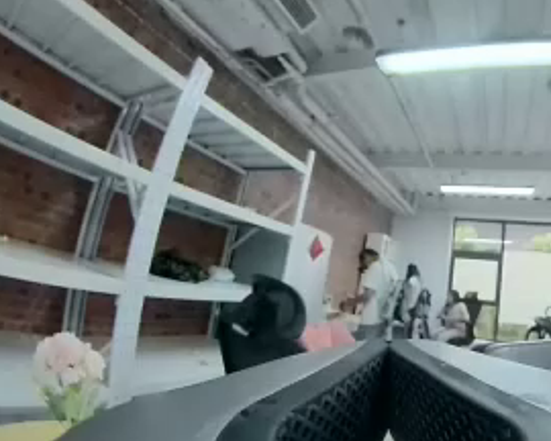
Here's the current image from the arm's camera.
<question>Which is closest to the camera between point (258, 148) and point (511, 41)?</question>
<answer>point (511, 41)</answer>
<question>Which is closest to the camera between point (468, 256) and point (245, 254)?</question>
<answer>point (245, 254)</answer>
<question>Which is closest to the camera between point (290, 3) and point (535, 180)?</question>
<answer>point (290, 3)</answer>
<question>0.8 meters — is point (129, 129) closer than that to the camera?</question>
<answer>no</answer>
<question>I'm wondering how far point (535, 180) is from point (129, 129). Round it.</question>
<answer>about 4.5 meters</answer>
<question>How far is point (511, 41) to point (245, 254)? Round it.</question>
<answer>about 2.2 meters</answer>
